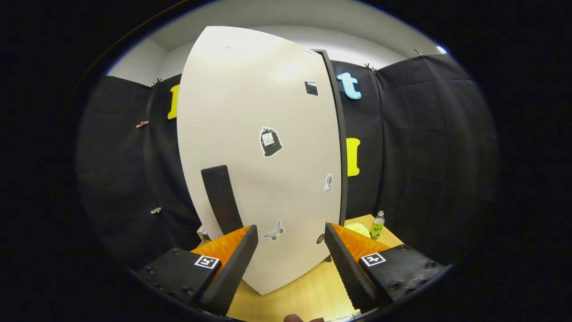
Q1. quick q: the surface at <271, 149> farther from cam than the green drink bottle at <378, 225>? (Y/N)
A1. N.

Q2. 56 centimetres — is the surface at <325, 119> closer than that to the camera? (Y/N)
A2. Y.

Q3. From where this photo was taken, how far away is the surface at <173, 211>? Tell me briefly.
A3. From where the picture was taken, the surface at <173, 211> is about 71.0 centimetres away.

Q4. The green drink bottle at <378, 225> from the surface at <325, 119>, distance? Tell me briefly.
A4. The green drink bottle at <378, 225> and the surface at <325, 119> are 57.5 centimetres apart.

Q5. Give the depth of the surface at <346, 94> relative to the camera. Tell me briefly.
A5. The surface at <346, 94> lies at roughly 80.6 centimetres from the camera.

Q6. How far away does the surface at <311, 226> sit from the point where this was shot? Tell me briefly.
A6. The camera sees the surface at <311, 226> at a depth of 32.1 centimetres.

